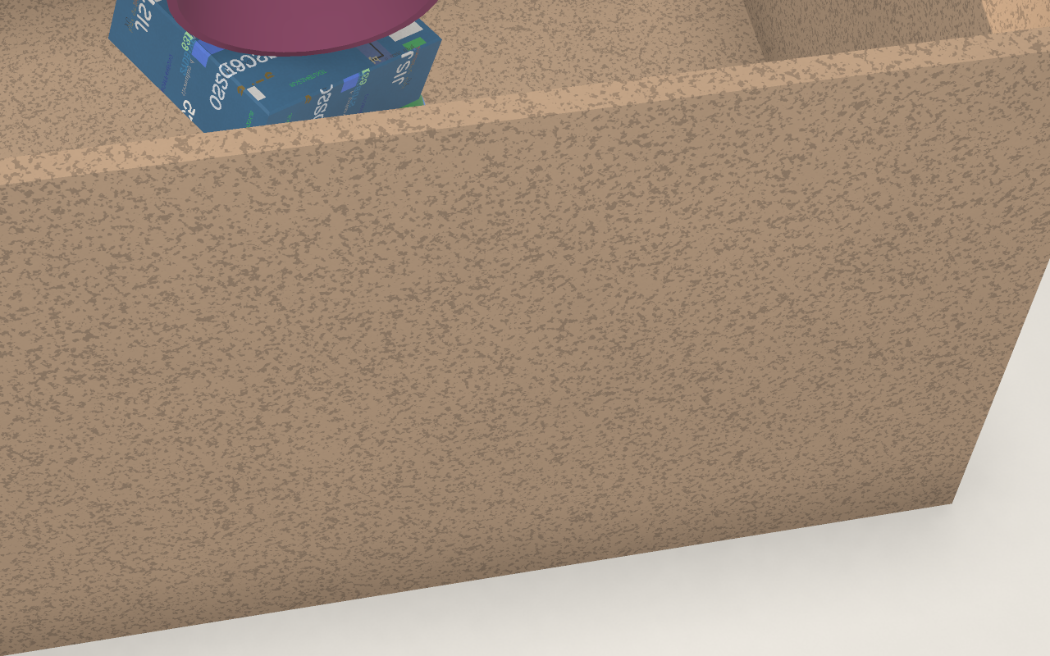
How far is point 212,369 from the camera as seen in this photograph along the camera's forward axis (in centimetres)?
49.2

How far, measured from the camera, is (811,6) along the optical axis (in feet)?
2.241

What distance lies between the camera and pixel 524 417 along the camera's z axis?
54.0 cm

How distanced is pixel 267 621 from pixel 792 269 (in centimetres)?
21.4

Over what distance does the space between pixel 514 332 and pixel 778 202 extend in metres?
0.080

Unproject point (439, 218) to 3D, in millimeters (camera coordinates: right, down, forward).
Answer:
(-21, -27, 460)

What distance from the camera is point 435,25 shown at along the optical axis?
76.1cm

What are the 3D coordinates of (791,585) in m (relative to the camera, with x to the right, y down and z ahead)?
(0.088, 0.085, 0.614)

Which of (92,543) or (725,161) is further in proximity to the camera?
(92,543)

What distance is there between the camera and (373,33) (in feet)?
2.010

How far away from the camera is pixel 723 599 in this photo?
2.001ft

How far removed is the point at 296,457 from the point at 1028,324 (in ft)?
0.959

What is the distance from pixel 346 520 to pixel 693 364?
118mm

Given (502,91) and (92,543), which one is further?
(502,91)

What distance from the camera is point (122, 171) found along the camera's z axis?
16.74 inches

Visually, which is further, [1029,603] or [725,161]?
[1029,603]

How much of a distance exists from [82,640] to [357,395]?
0.148m

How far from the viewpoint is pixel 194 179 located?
43.2 centimetres

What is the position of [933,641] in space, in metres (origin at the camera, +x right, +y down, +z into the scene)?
(0.132, 0.102, 0.603)

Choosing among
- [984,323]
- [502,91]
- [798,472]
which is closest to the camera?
[984,323]

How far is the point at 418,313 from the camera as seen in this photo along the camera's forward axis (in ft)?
1.607

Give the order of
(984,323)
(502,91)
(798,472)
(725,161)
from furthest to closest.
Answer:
(502,91) > (798,472) > (984,323) > (725,161)

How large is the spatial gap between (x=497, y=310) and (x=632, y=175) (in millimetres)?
58
